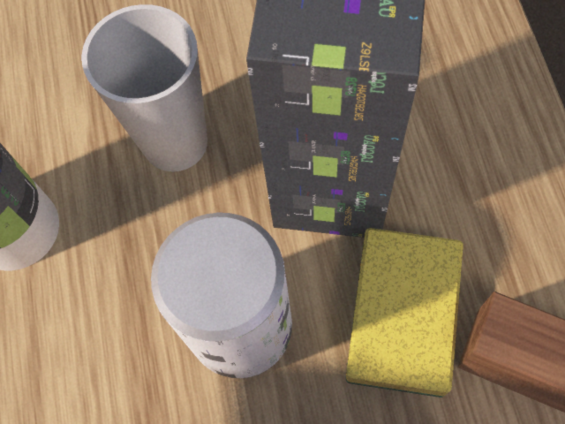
Farther one, the sponge at column 405, row 313 or the box at column 333, row 107?
the sponge
How far back from the lens is the cup at column 147, row 68?
0.481 metres
What's the distance from my viewpoint to the can at column 224, row 293?
0.358 metres
For the log: distance between the cup at column 147, row 68 and the box at column 333, row 107?
0.187 metres
camera distance: pixel column 183, row 66 less than pixel column 80, row 33? Write 1 for yes and 0 for no.
1
